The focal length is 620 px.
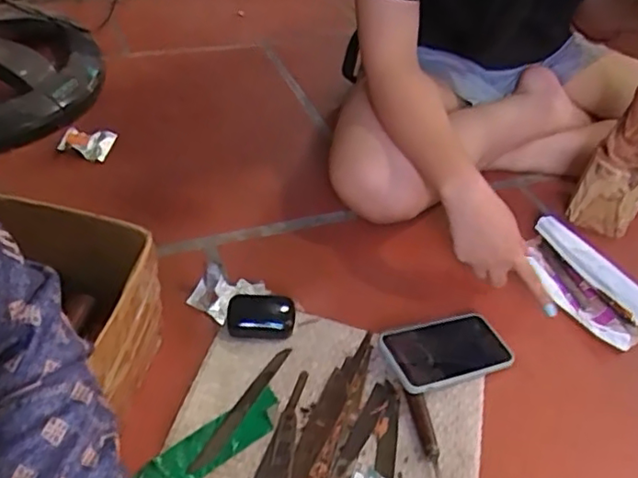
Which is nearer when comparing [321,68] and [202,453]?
[202,453]

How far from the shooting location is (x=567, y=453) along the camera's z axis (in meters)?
0.656

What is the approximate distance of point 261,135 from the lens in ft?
3.677

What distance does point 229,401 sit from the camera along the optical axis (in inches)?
25.69

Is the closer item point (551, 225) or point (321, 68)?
point (551, 225)

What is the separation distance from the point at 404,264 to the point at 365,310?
3.11 inches

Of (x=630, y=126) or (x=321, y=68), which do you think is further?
(x=321, y=68)

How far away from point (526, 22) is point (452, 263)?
1.347ft

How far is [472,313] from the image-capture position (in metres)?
0.751

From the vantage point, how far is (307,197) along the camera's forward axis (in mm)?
1090

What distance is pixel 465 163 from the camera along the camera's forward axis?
2.270 ft

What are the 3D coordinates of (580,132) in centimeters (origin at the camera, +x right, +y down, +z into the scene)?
(40.1, -16.3, 95.6)

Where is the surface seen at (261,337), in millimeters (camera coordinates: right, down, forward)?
(-66, 113, 713)

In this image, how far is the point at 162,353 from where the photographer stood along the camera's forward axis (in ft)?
2.289

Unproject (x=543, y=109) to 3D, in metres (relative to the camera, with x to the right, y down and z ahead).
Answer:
(0.341, -0.196, 0.948)

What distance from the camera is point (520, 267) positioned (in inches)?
28.49

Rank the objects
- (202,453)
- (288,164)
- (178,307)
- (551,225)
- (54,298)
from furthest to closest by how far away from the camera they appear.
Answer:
(288,164) → (551,225) → (178,307) → (202,453) → (54,298)

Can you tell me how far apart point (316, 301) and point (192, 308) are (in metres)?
0.174

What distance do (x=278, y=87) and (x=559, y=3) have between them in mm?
468

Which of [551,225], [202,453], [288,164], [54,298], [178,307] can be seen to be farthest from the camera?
[288,164]

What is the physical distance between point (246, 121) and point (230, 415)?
2.082ft

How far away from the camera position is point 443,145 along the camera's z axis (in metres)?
0.709

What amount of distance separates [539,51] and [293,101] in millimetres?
414
